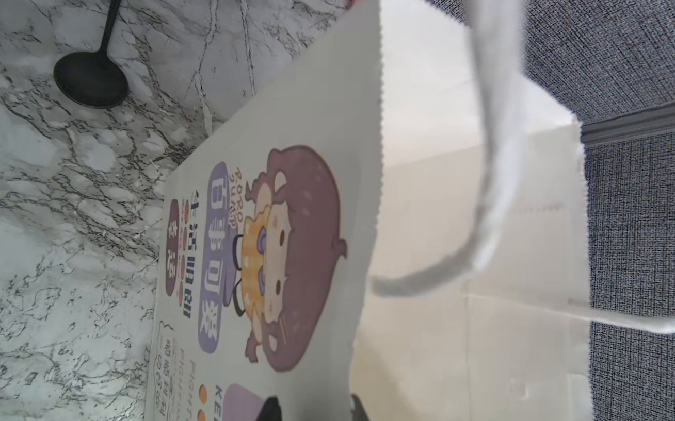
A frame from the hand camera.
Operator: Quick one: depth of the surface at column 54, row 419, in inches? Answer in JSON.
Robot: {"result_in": 9.4}
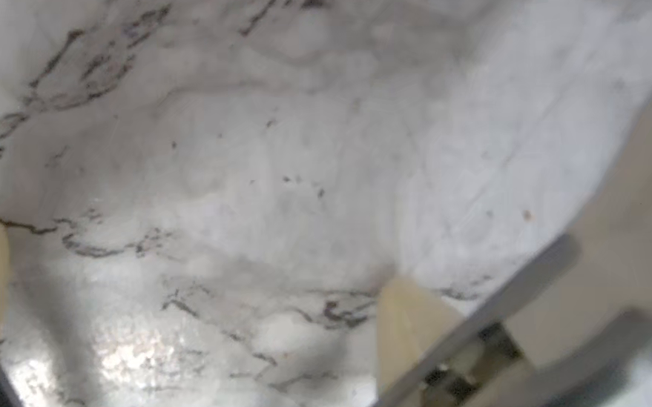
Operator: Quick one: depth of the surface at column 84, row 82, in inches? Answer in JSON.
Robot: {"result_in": 3.1}
